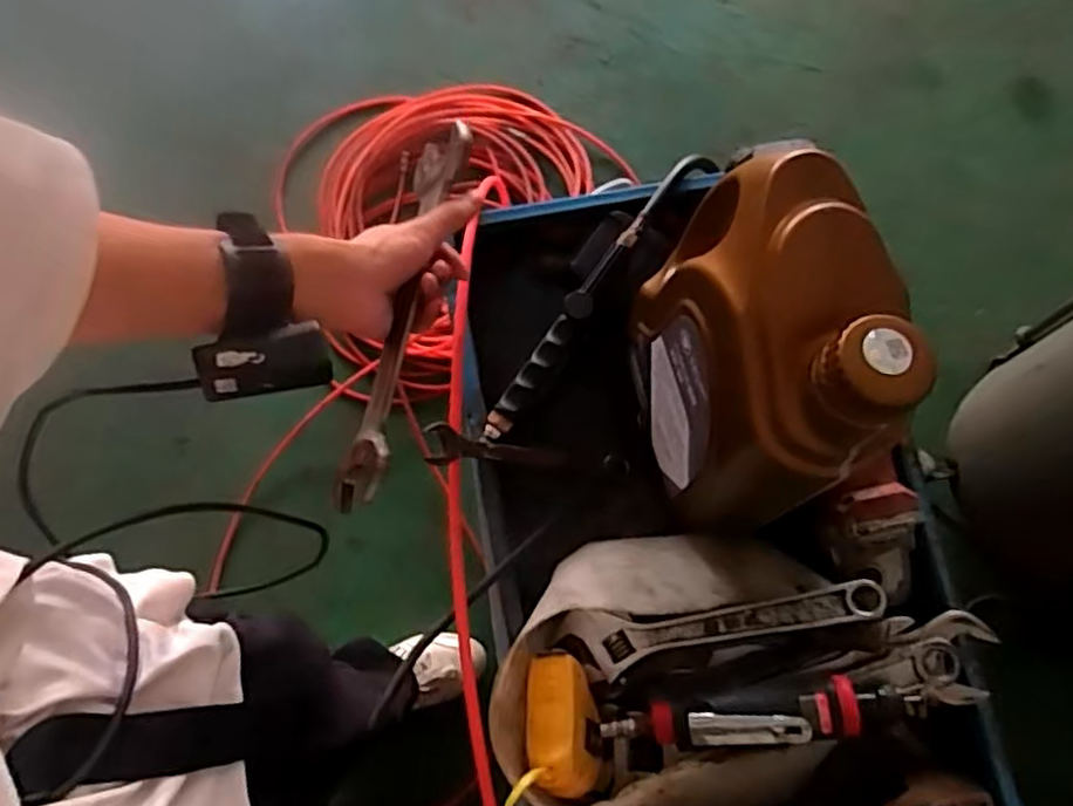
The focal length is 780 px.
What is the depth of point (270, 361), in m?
0.43
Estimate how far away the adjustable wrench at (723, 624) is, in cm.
57.7
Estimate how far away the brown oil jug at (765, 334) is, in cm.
50.8
